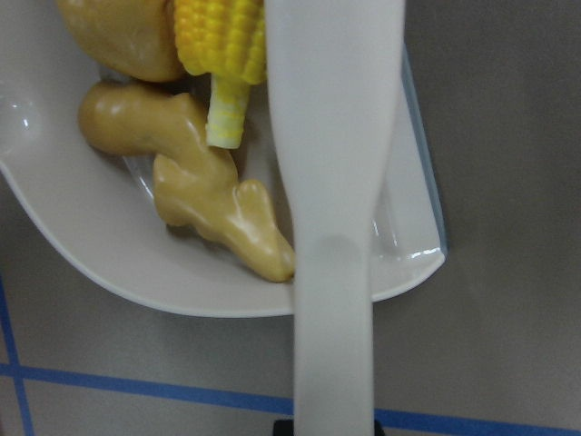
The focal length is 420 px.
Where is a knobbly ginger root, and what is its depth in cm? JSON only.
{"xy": [128, 120], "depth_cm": 19.6}
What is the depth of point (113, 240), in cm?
19.8
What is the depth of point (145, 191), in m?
0.229
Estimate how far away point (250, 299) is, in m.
0.187
